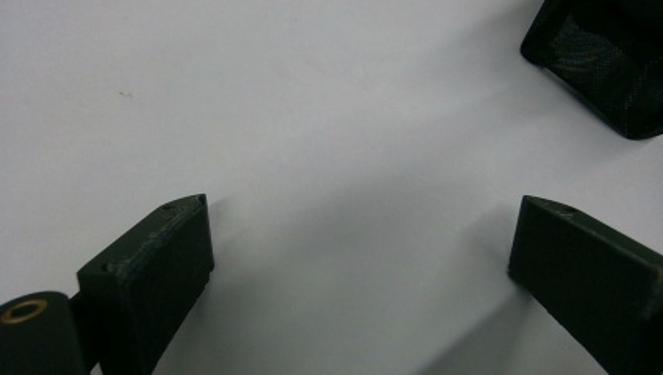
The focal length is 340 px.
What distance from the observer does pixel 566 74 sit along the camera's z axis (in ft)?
0.422

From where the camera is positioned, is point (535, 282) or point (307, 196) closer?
point (535, 282)

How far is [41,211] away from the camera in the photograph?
11.4 centimetres

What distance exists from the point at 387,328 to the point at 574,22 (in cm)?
12.1

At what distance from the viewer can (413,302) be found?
0.099m

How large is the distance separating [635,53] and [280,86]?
4.72 inches

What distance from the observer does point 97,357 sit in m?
0.056

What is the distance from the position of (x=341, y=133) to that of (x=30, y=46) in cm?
14.7

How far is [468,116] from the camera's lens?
0.127 meters

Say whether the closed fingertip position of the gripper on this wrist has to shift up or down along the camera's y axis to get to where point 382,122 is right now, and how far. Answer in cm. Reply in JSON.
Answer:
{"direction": "up", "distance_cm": 3.2}

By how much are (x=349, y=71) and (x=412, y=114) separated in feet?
0.107

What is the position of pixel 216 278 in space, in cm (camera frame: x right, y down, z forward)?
(-3.5, 2.8, 10.3)

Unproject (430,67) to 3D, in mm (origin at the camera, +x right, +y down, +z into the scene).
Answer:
(41, -49, 139)

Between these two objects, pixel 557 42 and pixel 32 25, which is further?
pixel 32 25

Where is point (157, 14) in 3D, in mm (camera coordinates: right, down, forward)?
(-82, -81, 158)

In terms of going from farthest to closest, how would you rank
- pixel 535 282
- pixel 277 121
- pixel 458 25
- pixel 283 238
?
pixel 458 25
pixel 277 121
pixel 283 238
pixel 535 282

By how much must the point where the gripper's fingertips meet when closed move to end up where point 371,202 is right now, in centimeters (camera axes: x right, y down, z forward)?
(0.4, -0.3, -0.1)

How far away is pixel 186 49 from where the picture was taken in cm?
14.7

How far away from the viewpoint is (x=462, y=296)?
9.9 centimetres

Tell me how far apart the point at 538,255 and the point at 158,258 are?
0.081 metres

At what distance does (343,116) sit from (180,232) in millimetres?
76

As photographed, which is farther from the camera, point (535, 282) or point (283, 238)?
point (283, 238)

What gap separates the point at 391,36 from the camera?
5.80 inches

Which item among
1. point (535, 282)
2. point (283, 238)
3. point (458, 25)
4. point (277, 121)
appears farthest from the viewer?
point (458, 25)

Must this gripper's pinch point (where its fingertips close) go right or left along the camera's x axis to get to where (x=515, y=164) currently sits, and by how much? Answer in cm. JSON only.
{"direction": "right", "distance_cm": 5.4}

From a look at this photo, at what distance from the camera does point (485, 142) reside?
12.2 centimetres

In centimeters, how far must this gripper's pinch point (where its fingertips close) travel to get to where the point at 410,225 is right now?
1.7
